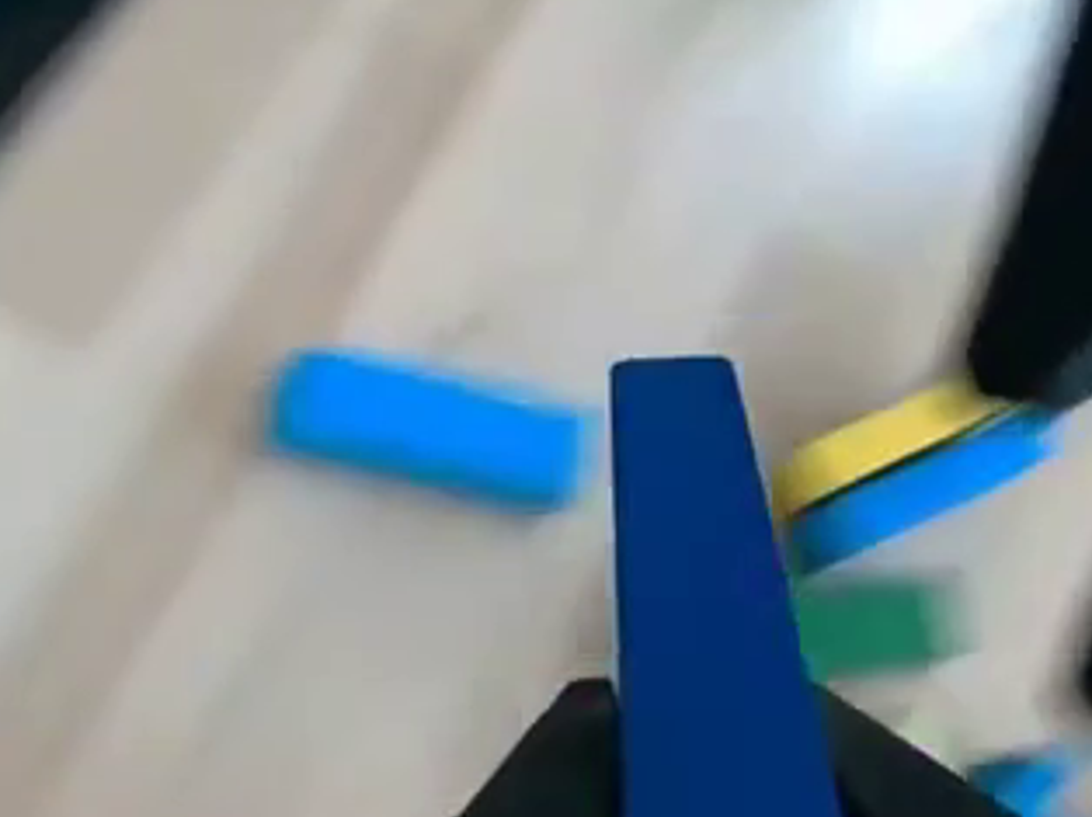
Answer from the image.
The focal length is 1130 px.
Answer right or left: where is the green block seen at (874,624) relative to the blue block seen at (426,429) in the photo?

right

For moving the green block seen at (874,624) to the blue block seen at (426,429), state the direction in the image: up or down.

up

